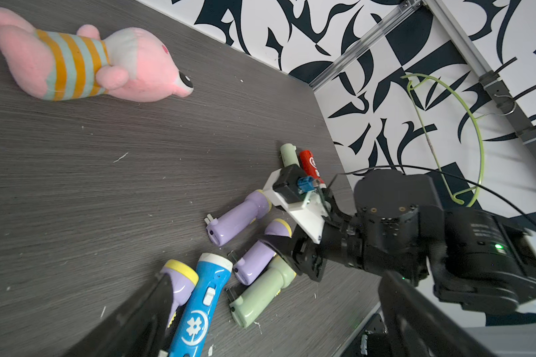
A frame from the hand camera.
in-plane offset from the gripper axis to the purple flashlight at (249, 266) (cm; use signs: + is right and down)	(-3.5, 20.8)
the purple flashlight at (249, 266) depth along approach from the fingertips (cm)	17.8
